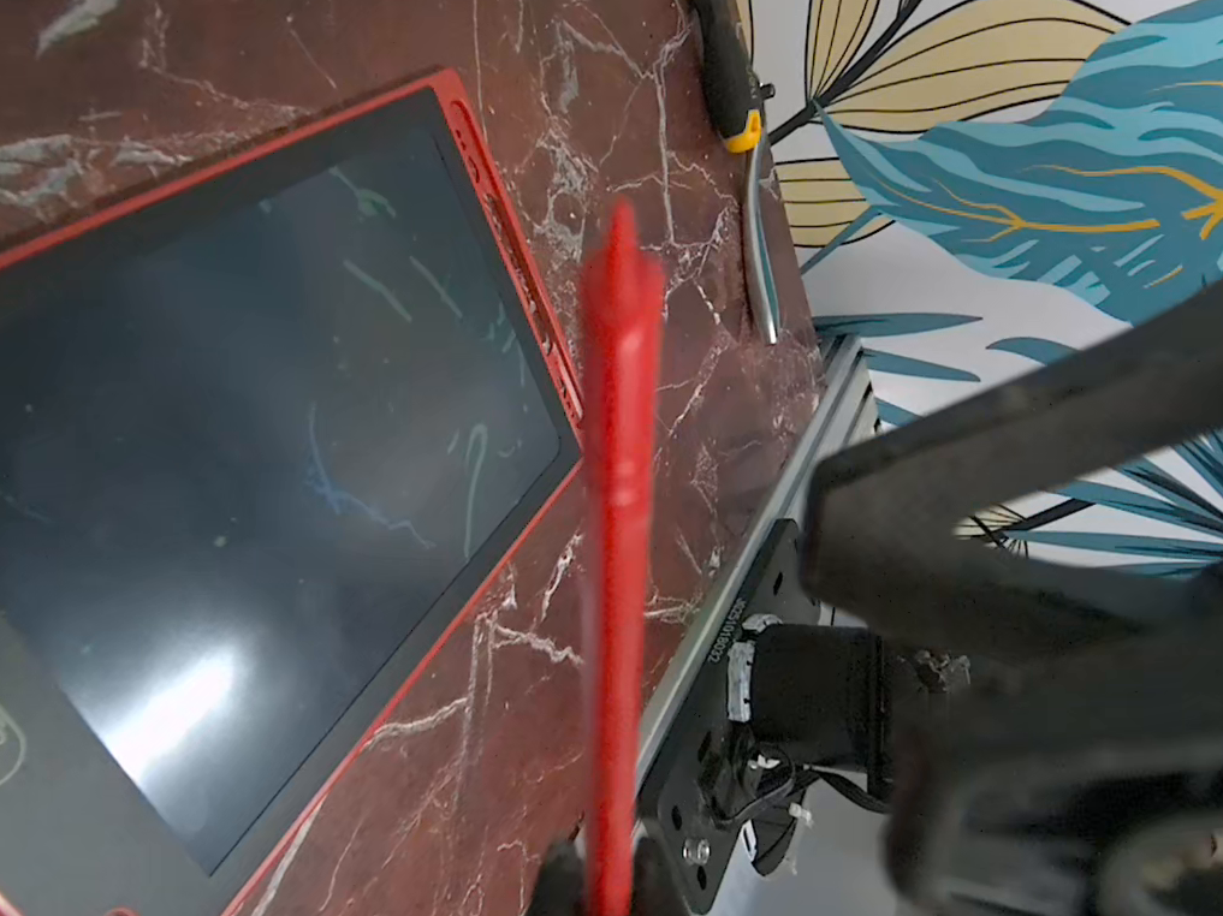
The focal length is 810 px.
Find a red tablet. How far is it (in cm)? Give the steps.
Pixel: (95, 522)
Edge pixels: (11, 250), (268, 863)
Size in the image = √((268 - 11)² + (863 - 250)²) = 665 px
True size ≈ 14.7 cm
Depth = focal length × true size / size in the image = 810 × 14.7 / 665 = 17.9 cm
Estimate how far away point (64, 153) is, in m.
0.180
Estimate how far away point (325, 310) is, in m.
0.230
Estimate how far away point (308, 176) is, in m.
0.228
